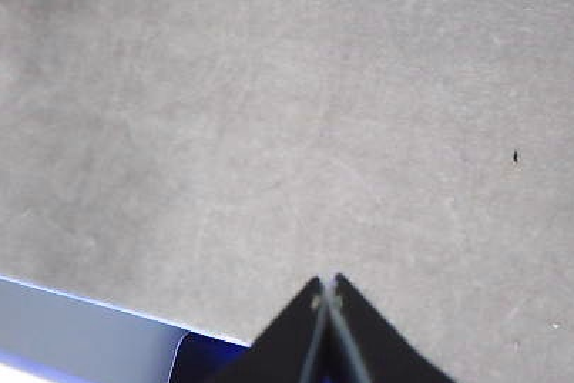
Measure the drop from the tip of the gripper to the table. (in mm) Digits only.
212
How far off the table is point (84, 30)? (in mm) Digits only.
0
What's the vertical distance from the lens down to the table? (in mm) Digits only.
343
